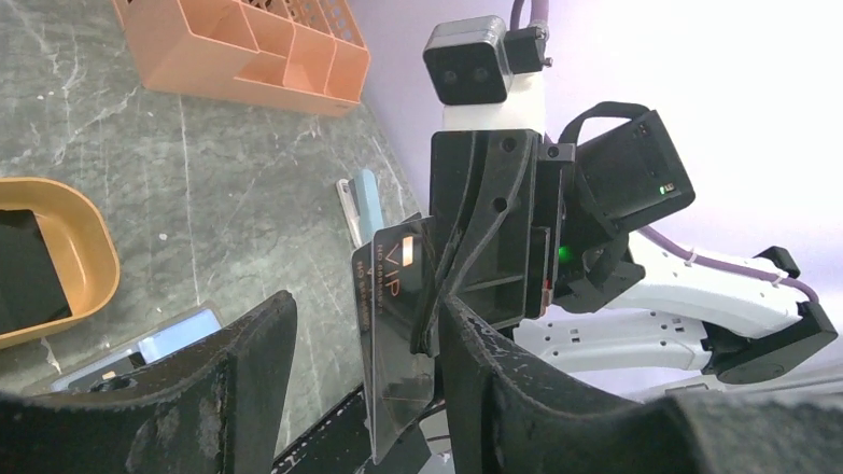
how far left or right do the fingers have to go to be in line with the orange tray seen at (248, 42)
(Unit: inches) left 5.5 in
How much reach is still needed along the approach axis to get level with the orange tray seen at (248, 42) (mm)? 386 mm
